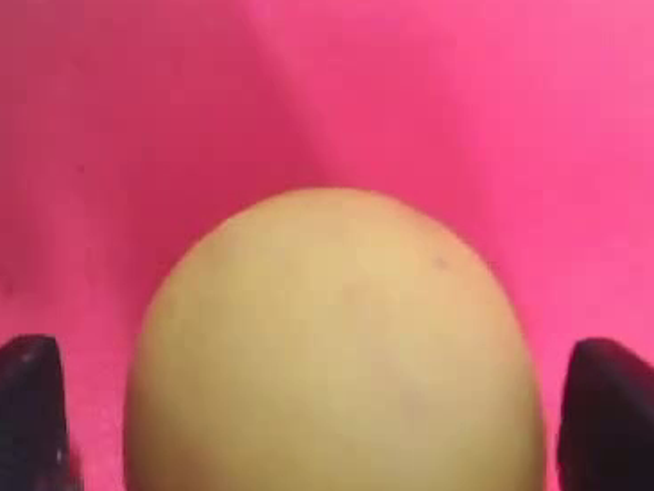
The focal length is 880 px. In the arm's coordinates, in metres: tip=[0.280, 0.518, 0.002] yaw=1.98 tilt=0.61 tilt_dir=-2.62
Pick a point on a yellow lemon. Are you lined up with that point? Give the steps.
Yellow lemon: pixel (332, 389)
Spot straight below the gripper: (305, 389)
Error right in the picture ≈ 0.004 m
Error up in the picture ≈ 0.000 m
Picture right, in the arm's axes = (cos(yaw), sin(yaw)) = (cos(1.98), sin(1.98)) = (-0.398, 0.917)
Picture up, in the arm's axes = (-sin(yaw), cos(yaw)) = (-0.917, -0.398)
Move = error right · picture right + error up · picture up = 0.004 · (-0.398, 0.917) + 0.000 · (-0.917, -0.398) = (-0.002, 0.004) m
Goal = tip + move = (0.280, 0.518) + (-0.002, 0.004) = (0.278, 0.522) m
Distance to move = √((-0.002)² + 0.004²) = 0.004 m
Lined up (within 0.02 m)? 0.004 < 0.02, so yes
